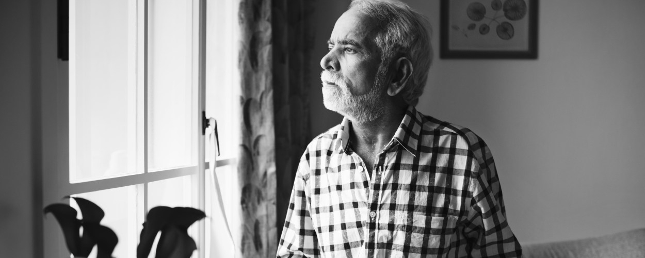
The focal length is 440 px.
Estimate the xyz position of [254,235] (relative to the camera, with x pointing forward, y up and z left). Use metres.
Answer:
(1.75, -0.42, 0.27)

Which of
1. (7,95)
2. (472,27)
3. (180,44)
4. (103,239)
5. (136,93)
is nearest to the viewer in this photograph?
(103,239)

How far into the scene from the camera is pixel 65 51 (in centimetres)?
91

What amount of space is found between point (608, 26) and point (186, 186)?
2238mm

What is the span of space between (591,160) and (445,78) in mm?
882

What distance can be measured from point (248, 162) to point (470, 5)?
1.49 meters

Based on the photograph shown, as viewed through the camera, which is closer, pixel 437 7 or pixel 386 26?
pixel 386 26

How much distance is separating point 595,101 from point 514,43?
0.52 m

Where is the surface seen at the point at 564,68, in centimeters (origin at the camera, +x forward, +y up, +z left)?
(232, 32, -128)

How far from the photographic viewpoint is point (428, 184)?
1.01 metres

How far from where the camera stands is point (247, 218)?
5.62ft

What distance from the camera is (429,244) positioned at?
0.97m

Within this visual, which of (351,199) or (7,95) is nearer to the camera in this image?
(7,95)

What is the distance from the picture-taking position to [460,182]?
99 centimetres

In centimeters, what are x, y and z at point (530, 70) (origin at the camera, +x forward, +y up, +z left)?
(234, 31, -111)

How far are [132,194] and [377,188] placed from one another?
707 millimetres

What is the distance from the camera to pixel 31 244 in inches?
33.6

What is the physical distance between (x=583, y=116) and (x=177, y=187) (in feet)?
6.80

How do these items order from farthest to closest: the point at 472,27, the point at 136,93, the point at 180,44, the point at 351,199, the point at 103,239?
the point at 472,27 → the point at 180,44 → the point at 136,93 → the point at 351,199 → the point at 103,239

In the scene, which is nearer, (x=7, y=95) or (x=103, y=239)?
(x=103, y=239)

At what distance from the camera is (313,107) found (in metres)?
2.48

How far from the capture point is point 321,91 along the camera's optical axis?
8.00 ft

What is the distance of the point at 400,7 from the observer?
1077 millimetres
